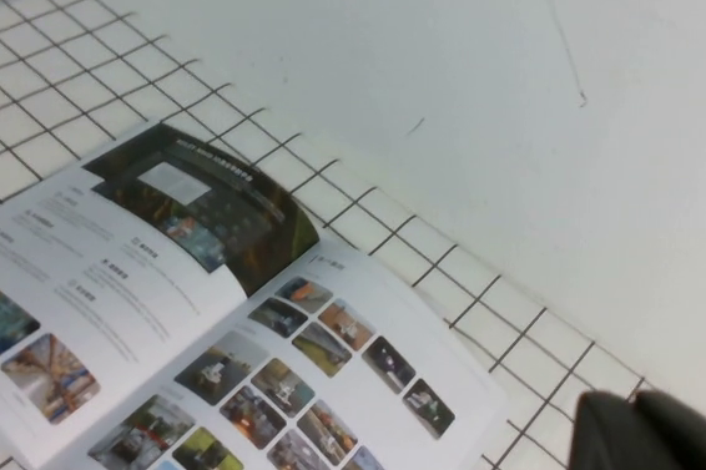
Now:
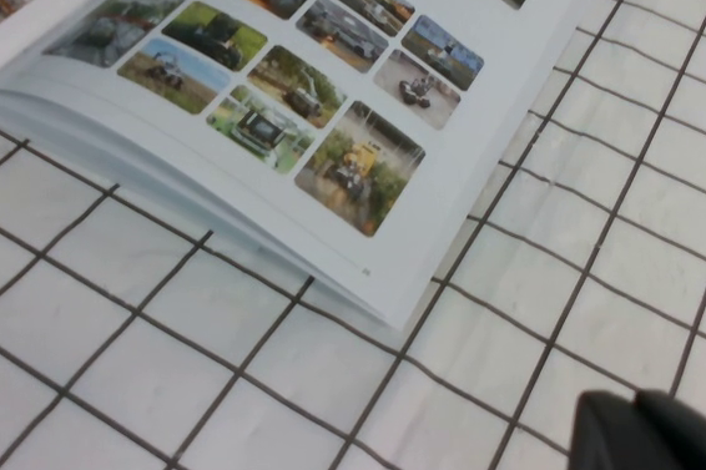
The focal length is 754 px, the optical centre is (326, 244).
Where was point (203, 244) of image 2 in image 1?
out of view
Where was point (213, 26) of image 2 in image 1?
[208, 453]
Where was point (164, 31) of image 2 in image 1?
[173, 454]
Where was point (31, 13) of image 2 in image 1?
[88, 409]
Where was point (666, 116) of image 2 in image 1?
out of view
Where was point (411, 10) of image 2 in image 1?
[354, 441]
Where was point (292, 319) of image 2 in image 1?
out of view
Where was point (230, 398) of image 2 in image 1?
out of view
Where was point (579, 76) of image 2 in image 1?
out of view
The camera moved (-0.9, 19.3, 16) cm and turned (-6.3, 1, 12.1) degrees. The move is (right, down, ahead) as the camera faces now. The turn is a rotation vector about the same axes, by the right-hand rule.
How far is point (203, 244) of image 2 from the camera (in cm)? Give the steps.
Match in image 1: out of view, so can't triangulate
Estimated depth: about 32.2 cm
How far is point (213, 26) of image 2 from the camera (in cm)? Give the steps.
Match in image 1: (208, 453)
Lens distortion: small
Corrected for the turn = (208, 453) rotated by (6.3, -1, -12.1) degrees = (235, 388)
Shift in y = 388 - 26 = 362 px
Pixels from centre = 388 - 244 = 144 px
Depth = (focal length * move down - pixels from centre * move ahead) / shift = (754 * 19.3 - 144 * 16) / 362 = (14552.2 - 2304) / 362 = 12248.2 / 362 = 33.8 cm
